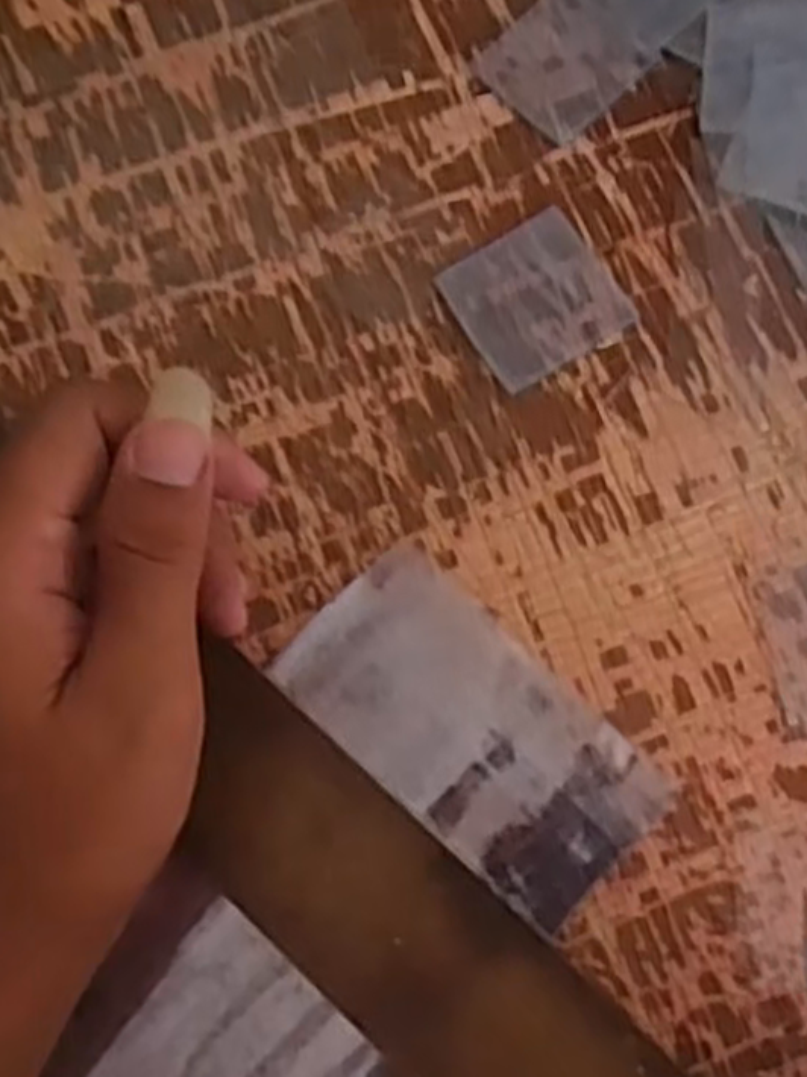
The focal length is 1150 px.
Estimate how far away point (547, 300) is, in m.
0.35
